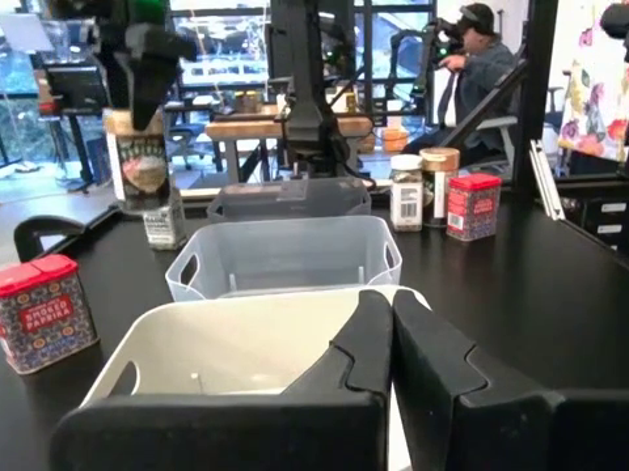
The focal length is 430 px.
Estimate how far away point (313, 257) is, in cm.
47.6
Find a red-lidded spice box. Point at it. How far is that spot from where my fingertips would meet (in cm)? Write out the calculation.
Where the fingertips would meet: at (386, 313), depth: about 11.0 cm
Red-lidded spice box: at (33, 293), depth: about 35.5 cm
Ahead = object depth - fingertip depth = 35.5 - 11.0 = 24.5 cm
Right of the fingertips: about -27.5 cm
Down from the fingertips: about 2.7 cm
Straight-line distance = sqrt(ahead^2 + right^2 + down^2) = sqrt(24.5^2 + (-27.5)^2 + 2.7^2) = 36.9 cm
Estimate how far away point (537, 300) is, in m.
0.476
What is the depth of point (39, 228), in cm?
56.5
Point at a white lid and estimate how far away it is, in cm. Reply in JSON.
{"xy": [405, 161], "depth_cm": 60.2}
